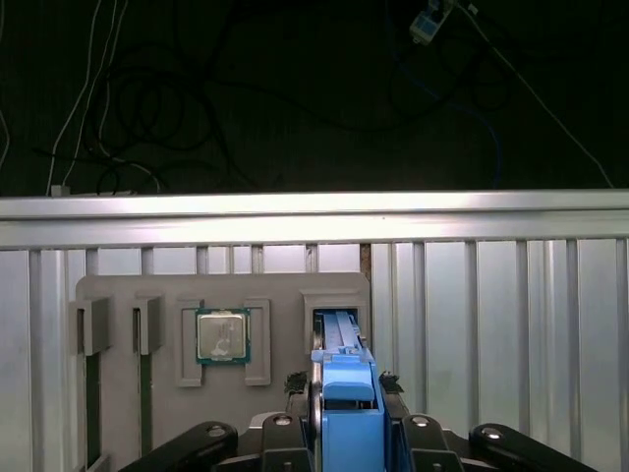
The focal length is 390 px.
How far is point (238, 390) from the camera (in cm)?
27.6
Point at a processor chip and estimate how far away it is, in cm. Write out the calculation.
Location: (221, 328)
Opposite edges: (222, 309), (222, 362)
Size in the image = 362 - 309 = 53 px
Real size: about 3.6 cm
Depth = focal length * real size / size in the image = 390 * 3.6 / 53 = 26.5 cm
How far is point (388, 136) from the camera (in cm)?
112.6
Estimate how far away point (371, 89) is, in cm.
112.2
